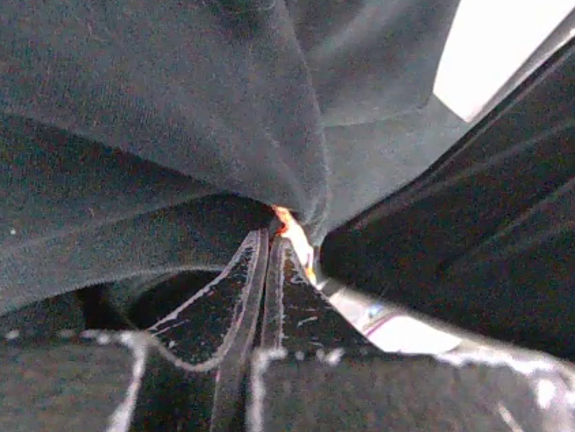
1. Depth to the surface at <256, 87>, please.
0.160 m
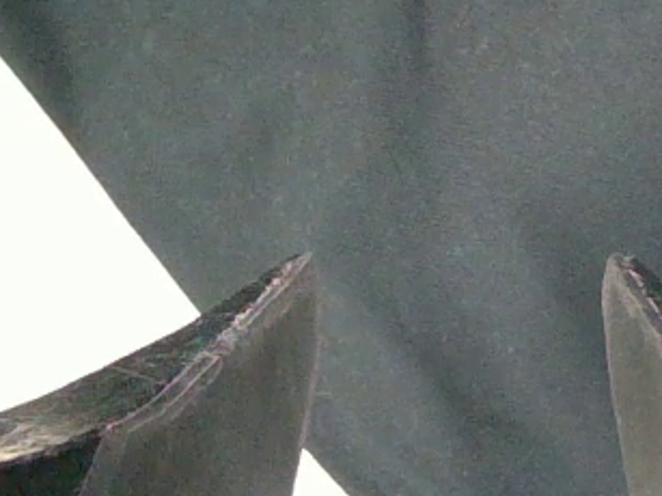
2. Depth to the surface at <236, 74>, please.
0.231 m
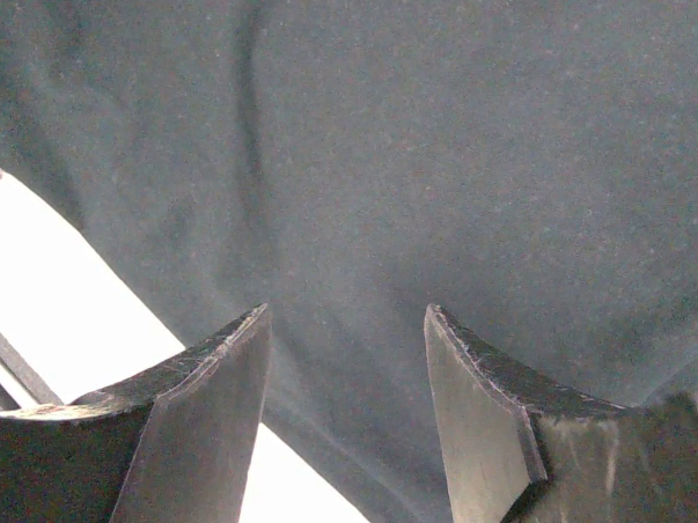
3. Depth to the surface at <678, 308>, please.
0.223 m
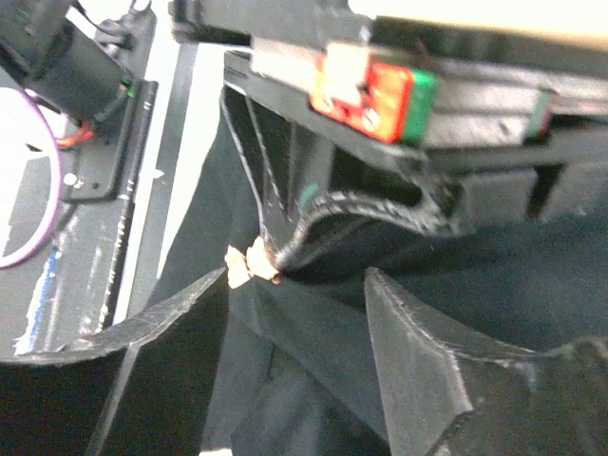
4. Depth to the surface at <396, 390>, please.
0.091 m
